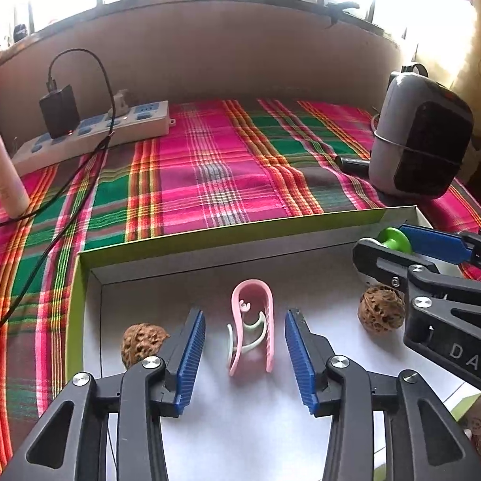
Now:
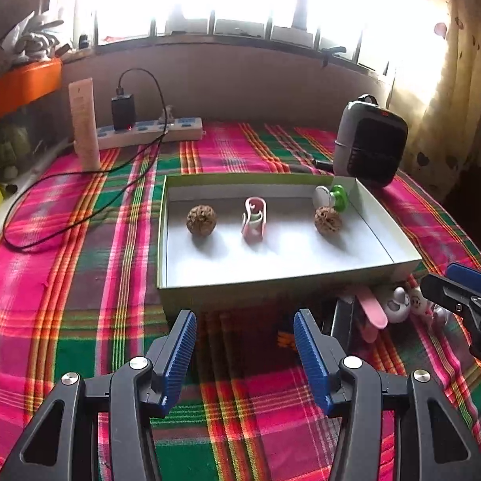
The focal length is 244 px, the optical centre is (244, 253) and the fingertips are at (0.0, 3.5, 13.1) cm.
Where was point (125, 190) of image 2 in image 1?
[47, 254]
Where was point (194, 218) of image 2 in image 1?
[130, 350]
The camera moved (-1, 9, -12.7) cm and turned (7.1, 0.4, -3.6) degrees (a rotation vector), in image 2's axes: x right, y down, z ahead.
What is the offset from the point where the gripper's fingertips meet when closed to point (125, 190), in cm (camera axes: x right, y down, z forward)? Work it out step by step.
In image 1: (47, 254)
Lens distortion: too large to triangulate
Depth ≈ 27.7 cm
Right of the camera ≈ -15.2 cm
Down from the camera ≈ -8.0 cm
Offset = (right, down, depth) - fingertips = (-15.2, -8.0, 27.7) - (0.0, 3.5, 13.1) = (-15.2, -11.5, 14.6) cm
Between the fingers? no
